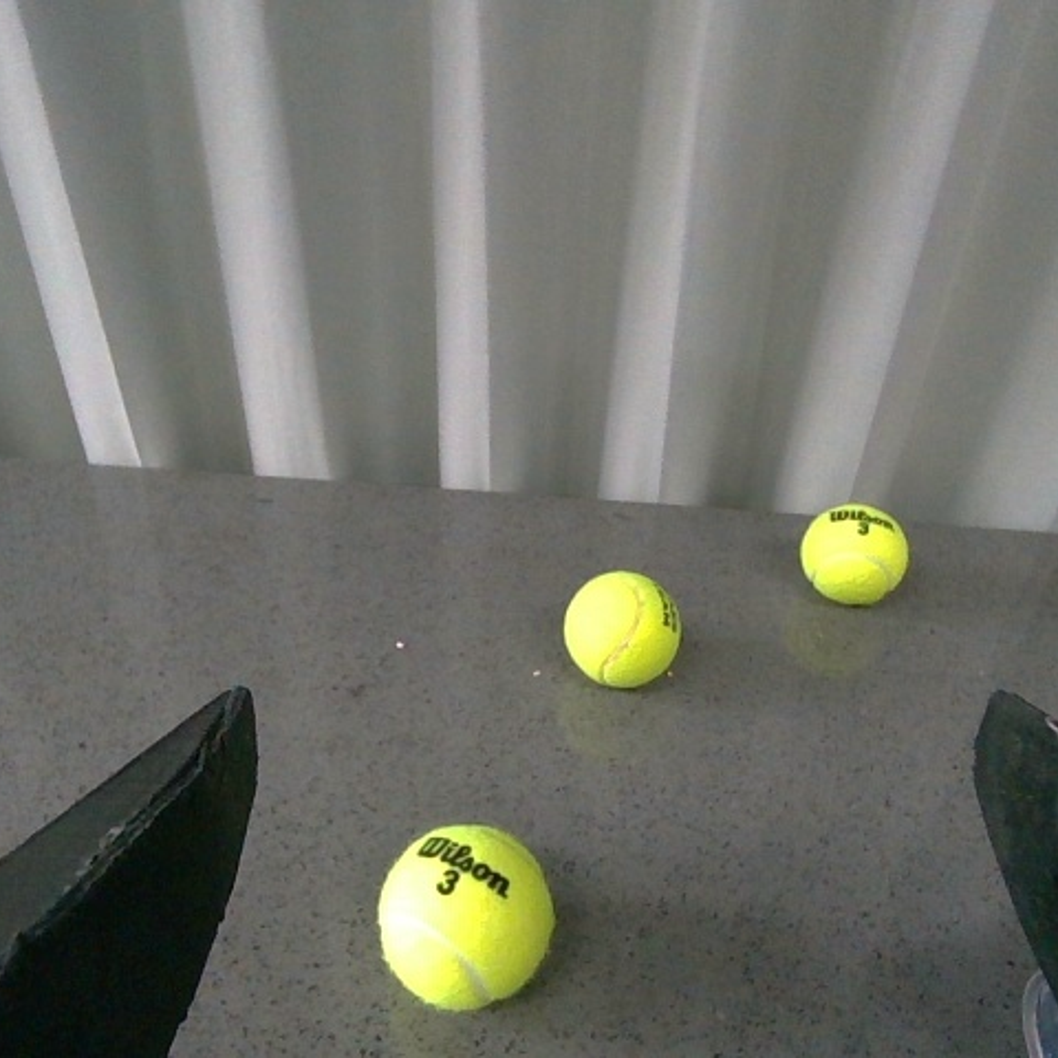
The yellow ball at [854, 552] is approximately 6.7 centimetres in width.
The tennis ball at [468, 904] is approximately 6.6 centimetres in width.
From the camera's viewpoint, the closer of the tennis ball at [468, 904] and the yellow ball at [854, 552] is the tennis ball.
